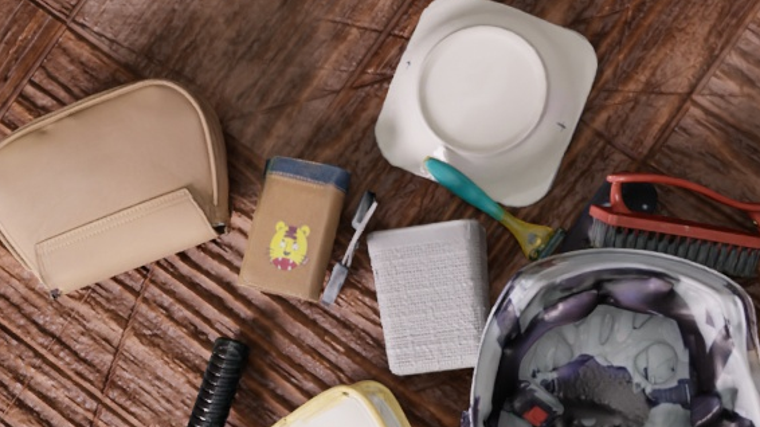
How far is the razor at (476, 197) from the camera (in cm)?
101.9
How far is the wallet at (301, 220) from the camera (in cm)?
103.5
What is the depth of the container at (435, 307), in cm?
99.4
